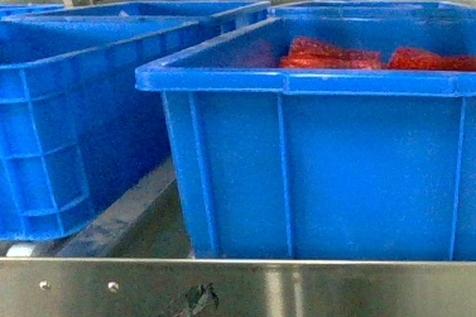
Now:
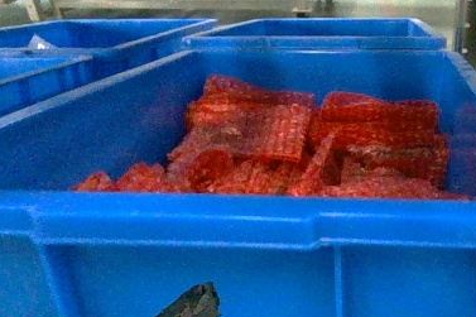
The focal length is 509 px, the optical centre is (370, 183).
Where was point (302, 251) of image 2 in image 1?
[444, 100]
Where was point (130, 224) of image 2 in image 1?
[343, 82]
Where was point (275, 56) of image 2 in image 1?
[346, 22]
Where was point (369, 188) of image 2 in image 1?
hidden
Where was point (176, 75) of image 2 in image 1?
[272, 34]
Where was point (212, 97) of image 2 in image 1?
[299, 54]
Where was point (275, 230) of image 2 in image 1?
[431, 85]
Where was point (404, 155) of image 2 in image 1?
hidden
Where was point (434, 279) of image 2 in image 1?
out of view
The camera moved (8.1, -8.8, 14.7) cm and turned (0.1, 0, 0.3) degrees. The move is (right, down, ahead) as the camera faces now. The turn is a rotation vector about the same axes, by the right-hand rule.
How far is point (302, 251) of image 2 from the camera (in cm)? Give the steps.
In image 1: (444, 100)
Lens distortion: small
With the camera's turn undone = (444, 100) rotated by (-0.1, 0, -0.3) degrees = (444, 101)
Parallax in y = 101 − 251 = -150 px
Pixels from centre = 101 − 183 = -82 px
Depth = (focal length × move down − pixels from centre × move ahead) ÷ parallax = (509 × (-8.8) − (-82) × 14.7) ÷ (-150) = (-4479.2 − (-1205.4)) ÷ (-150) = -3273.8 ÷ (-150) = 21.8 cm
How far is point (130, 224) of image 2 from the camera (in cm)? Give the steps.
In image 1: (343, 82)
Lens distortion: small
With the camera's turn undone = (343, 82) rotated by (-0.1, 0, -0.3) degrees = (342, 83)
Parallax in x = 342 − 130 = 212 px
Pixels from centre = 342 − 370 = -28 px
Depth = (focal length × move right − pixels from centre × move ahead) ÷ parallax = (509 × 8.1 − (-28) × 14.7) ÷ 212 = (4122.9 − (-411.6)) ÷ 212 = 4534.5 ÷ 212 = 21.4 cm
